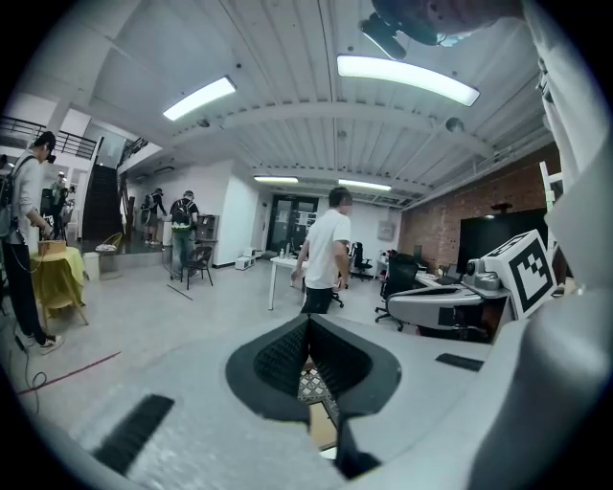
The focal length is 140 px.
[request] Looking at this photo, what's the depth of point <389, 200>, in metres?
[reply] 4.419 m
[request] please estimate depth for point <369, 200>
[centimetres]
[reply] 455.4 cm
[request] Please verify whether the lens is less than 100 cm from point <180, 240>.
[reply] No
